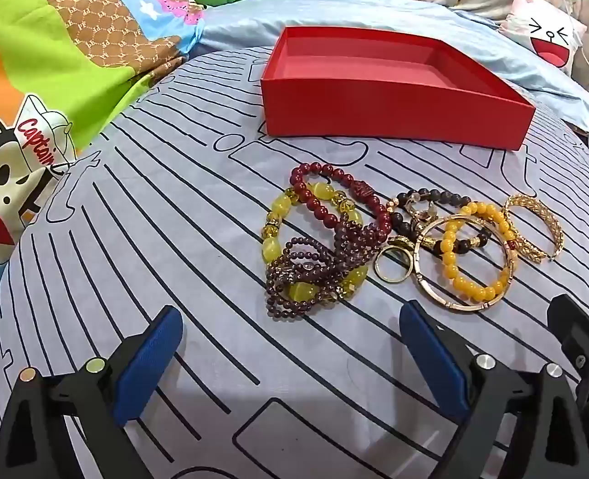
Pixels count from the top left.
* **camera-to-red box at (393, 88) distance:** 16.5 centimetres
* **camera range to the striped sheet at (197, 220):** 16.2 centimetres
* **sensor-to-spot at (441, 43) distance:** 29.1 centimetres
* **depth of the spot at (340, 112):** 18.5 centimetres
* **closest between the spot at (353, 371) and the spot at (325, 26):** The spot at (353, 371)
